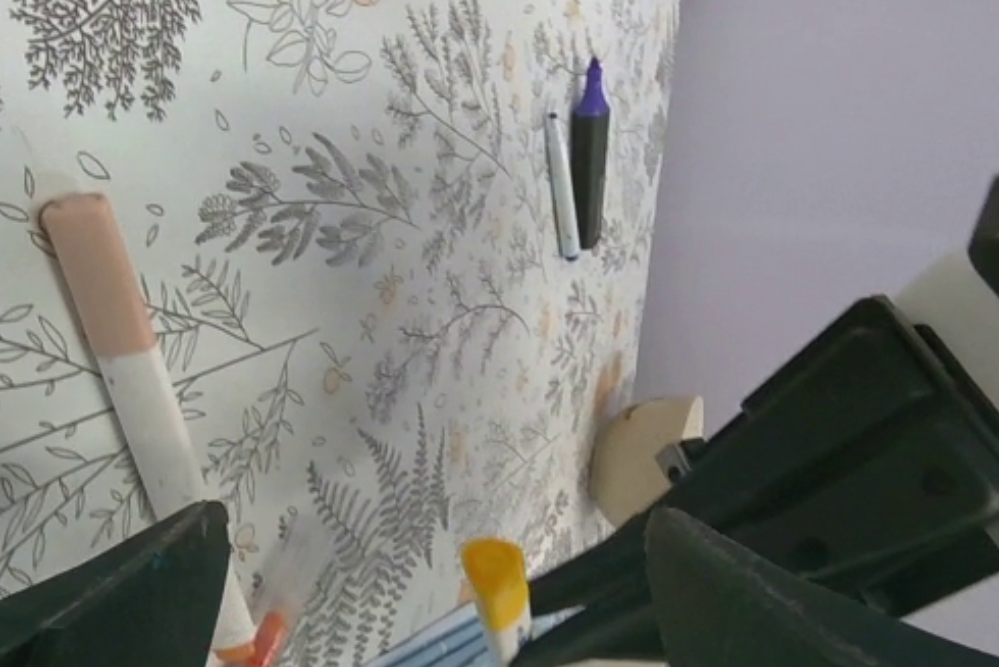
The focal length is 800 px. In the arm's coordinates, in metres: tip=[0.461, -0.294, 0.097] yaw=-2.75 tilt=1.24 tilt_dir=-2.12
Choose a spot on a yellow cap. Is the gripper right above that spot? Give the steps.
Yellow cap: at (494, 588)
Where the gripper would land: (159, 476)
Offset right in the picture ≈ 0.013 m
Offset up in the picture ≈ -0.018 m
Picture right, in the arm's axes = (cos(yaw), sin(yaw)) = (cos(-2.75), sin(-2.75)) = (-0.924, -0.382)
Picture up, in the arm's axes = (-sin(yaw), cos(yaw)) = (0.382, -0.924)
Move = offset right × picture right + offset up × picture up = 0.013 × (-0.924, -0.382) + (-0.018) × (0.382, -0.924) = (-0.019, 0.012) m
New position = tip + move = (0.461, -0.294) + (-0.019, 0.012) = (0.442, -0.282) m
Length of the move = √((-0.019)² + 0.012²) = 0.022 m
Lined up (within 0.02 m)? 0.022 ≥ 0.02, so no
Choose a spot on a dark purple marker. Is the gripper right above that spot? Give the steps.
Dark purple marker: at (590, 135)
Where the gripper would land: (159, 476)
Offset right in the picture ≈ 0.307 m
Offset up in the picture ≈ 0.089 m
Picture right, in the arm's axes = (cos(yaw), sin(yaw)) = (cos(-2.75), sin(-2.75)) = (-0.924, -0.382)
Picture up, in the arm's axes = (-sin(yaw), cos(yaw)) = (0.382, -0.924)
Move = offset right × picture right + offset up × picture up = 0.307 × (-0.924, -0.382) + 0.089 × (0.382, -0.924) = (-0.250, -0.200) m
New position = tip + move = (0.461, -0.294) + (-0.250, -0.200) = (0.211, -0.494) m
Length of the move = √((-0.250)² + (-0.200)²) = 0.320 m
Lined up (within 0.02 m)? 0.320 ≥ 0.02, so no
